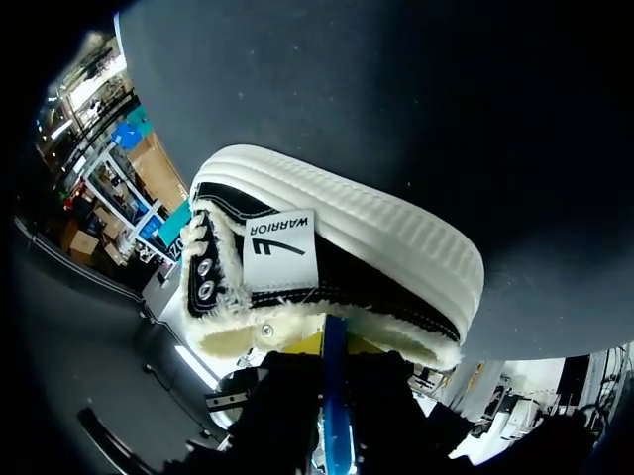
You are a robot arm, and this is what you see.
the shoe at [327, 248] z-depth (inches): 3.6
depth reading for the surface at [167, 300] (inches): 110.2
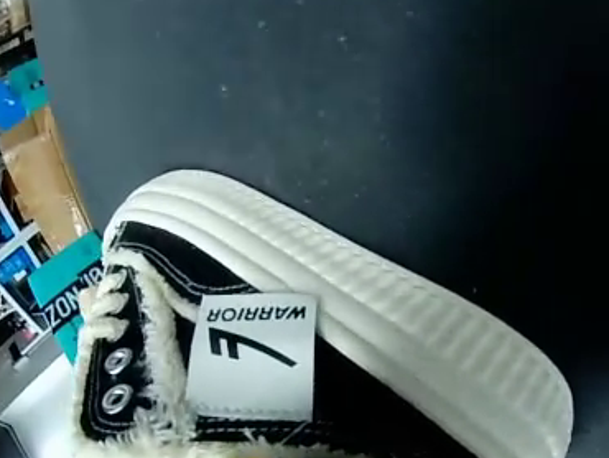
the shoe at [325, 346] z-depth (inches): 3.5
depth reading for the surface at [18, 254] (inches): 83.3
